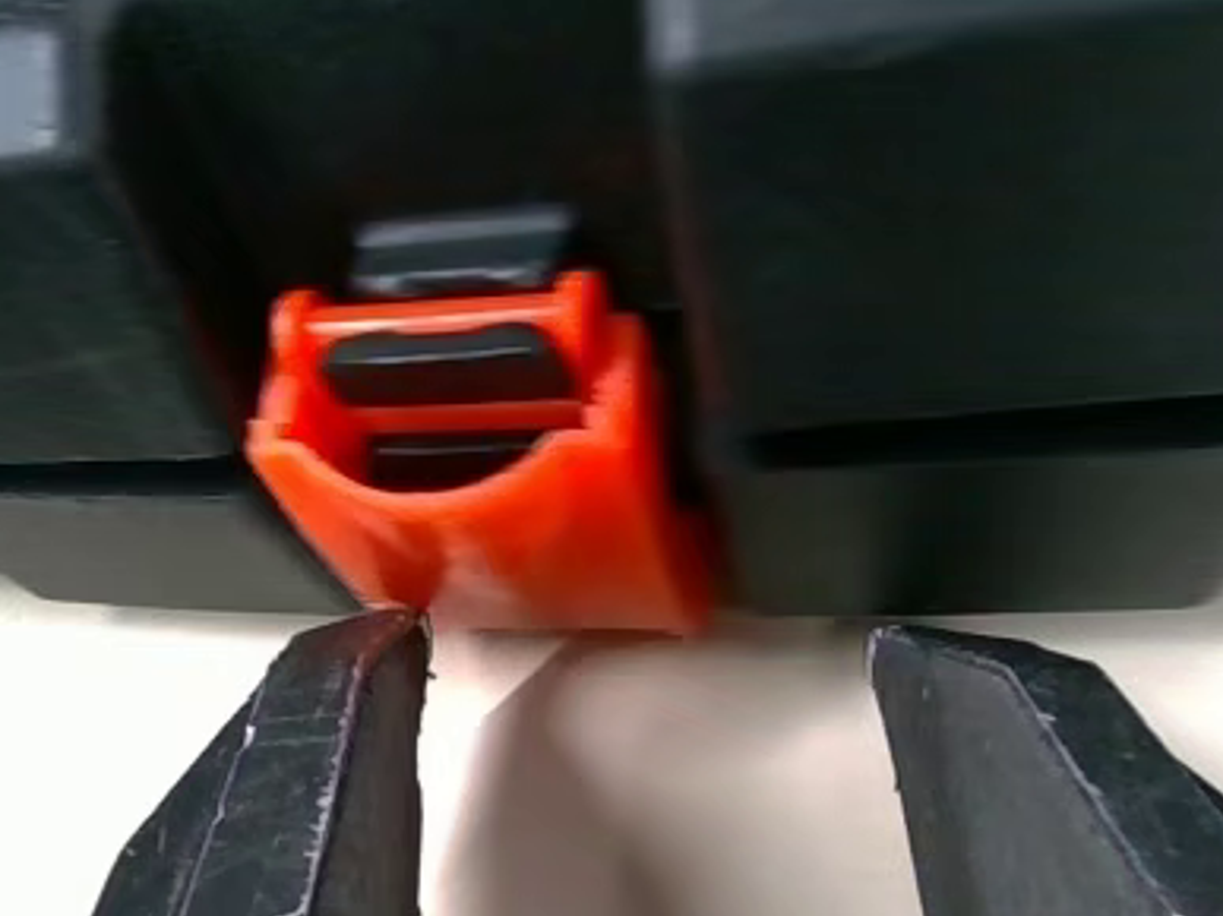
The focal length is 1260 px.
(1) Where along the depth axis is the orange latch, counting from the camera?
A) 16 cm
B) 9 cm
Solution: B
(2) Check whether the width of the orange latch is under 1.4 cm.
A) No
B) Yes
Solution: A
